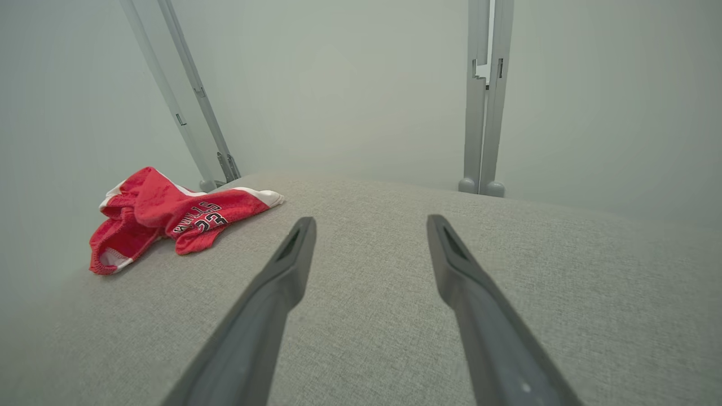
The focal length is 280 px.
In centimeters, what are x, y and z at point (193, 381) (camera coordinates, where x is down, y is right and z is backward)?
(3.6, -3.3, -5.4)

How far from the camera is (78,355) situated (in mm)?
256

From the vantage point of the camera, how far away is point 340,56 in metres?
0.706

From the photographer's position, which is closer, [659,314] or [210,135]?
[659,314]

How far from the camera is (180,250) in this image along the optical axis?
13.89 inches

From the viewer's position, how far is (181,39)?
97.2 cm

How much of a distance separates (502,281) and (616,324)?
81 millimetres

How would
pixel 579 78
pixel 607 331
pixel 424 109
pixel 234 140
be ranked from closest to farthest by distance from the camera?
pixel 607 331 → pixel 579 78 → pixel 424 109 → pixel 234 140

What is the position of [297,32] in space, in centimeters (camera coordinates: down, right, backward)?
(-45.2, -16.9, -73.8)

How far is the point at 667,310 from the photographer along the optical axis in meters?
0.195

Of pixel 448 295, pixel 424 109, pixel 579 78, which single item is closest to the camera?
pixel 448 295

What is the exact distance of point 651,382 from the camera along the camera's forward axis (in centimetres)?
15.8

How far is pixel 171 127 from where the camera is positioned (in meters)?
0.834

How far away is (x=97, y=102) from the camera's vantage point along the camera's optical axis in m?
0.680

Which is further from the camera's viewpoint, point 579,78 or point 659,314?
point 579,78

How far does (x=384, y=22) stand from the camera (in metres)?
0.611

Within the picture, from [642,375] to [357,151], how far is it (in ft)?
2.430

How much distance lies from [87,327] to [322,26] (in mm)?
734

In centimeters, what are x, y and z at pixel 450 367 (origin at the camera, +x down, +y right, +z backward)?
(11.4, 6.1, -18.7)

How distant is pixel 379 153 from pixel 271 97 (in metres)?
0.417

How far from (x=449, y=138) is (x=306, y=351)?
582 millimetres

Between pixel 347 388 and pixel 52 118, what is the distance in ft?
2.948

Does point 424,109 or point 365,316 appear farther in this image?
point 424,109
